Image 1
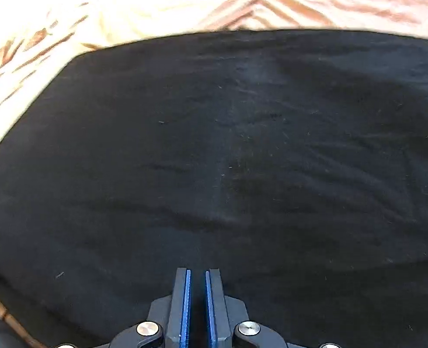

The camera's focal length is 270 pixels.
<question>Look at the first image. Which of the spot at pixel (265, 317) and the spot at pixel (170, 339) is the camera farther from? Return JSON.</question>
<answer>{"answer": "spot at pixel (265, 317)"}</answer>
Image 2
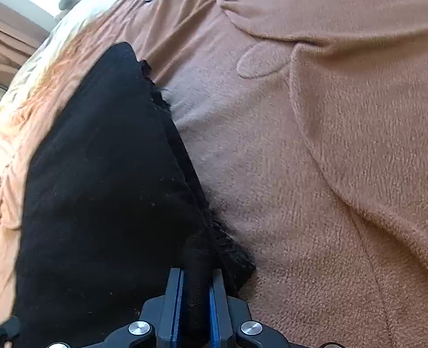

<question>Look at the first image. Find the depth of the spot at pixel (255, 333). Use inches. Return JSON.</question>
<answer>{"answer_in": 3.0}</answer>
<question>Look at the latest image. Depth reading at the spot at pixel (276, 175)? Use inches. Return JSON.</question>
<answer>{"answer_in": 6.2}</answer>
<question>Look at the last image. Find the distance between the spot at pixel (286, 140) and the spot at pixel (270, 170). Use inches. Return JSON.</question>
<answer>{"answer_in": 0.8}</answer>
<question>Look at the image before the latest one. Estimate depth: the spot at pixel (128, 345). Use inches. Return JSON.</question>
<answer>{"answer_in": 2.6}</answer>
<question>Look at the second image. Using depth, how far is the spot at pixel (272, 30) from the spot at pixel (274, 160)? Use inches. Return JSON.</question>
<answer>{"answer_in": 5.2}</answer>
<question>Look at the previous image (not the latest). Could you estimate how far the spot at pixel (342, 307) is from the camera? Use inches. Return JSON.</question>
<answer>{"answer_in": 4.5}</answer>
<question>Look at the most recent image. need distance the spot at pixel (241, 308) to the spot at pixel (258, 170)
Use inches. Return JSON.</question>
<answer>{"answer_in": 3.7}</answer>
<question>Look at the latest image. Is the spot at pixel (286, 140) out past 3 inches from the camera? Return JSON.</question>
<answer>{"answer": true}</answer>
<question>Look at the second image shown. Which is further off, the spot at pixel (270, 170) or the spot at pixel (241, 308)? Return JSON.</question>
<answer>{"answer": "spot at pixel (270, 170)"}</answer>
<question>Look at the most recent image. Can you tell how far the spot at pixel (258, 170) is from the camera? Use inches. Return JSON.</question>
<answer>{"answer_in": 6.5}</answer>
